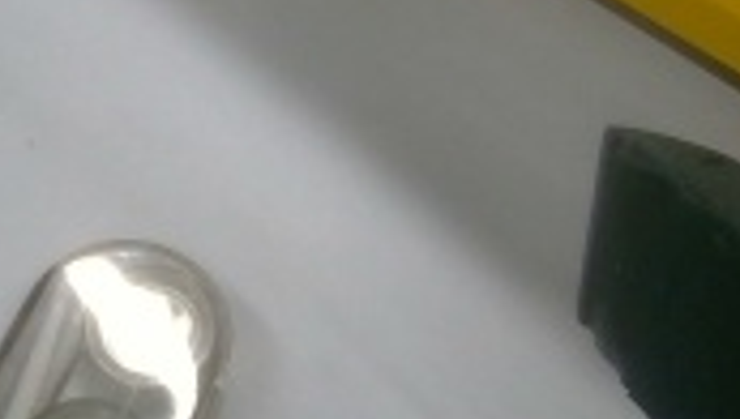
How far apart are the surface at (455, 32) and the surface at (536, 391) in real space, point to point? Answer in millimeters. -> 101
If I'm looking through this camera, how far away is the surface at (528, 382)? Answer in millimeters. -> 202
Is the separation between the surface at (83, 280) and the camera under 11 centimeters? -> Nope
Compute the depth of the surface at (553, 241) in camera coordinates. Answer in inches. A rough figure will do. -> 9
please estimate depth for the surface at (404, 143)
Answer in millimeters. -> 232
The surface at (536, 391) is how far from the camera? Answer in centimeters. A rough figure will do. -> 20
